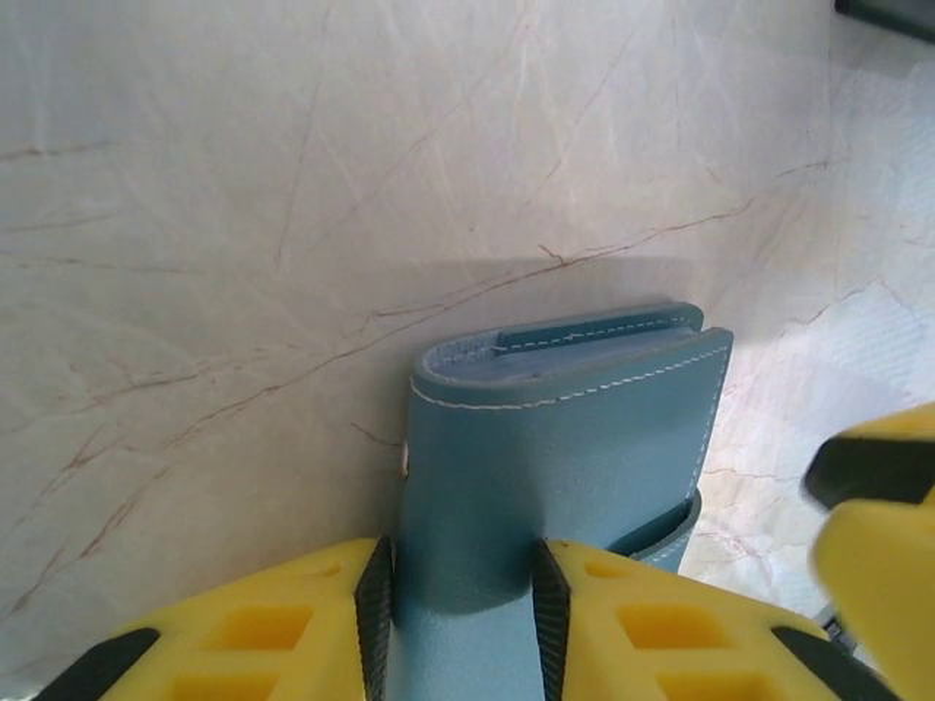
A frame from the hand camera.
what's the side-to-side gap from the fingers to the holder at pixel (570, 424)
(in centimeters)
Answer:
1.6 cm right.
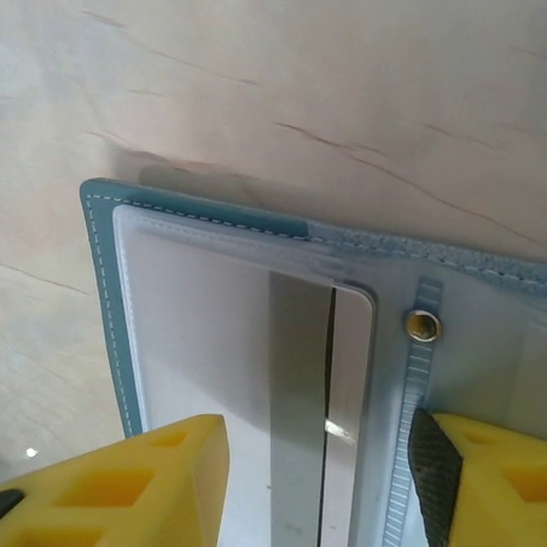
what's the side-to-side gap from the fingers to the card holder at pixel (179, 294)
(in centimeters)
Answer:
3.2 cm left.
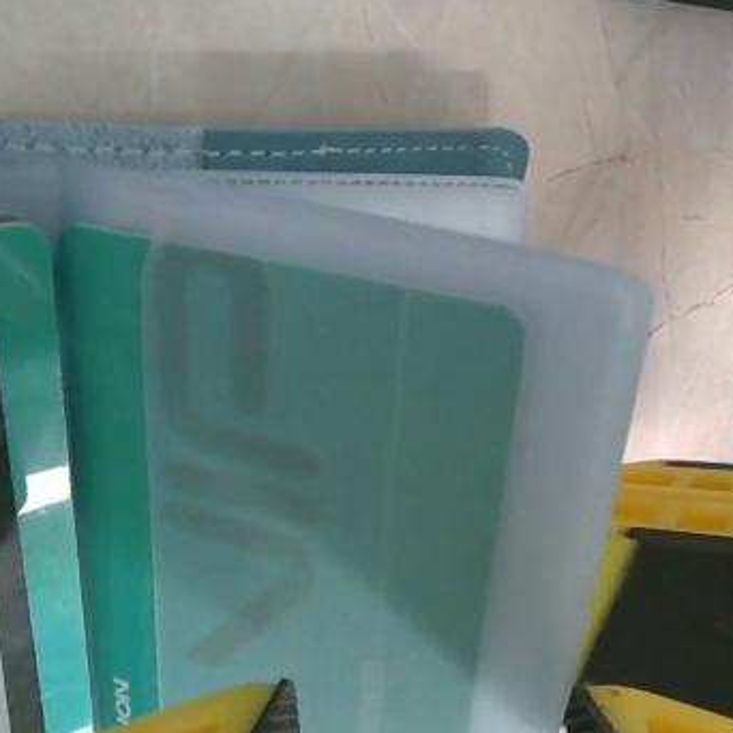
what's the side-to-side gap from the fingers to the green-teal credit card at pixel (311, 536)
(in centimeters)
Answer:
1.4 cm left.
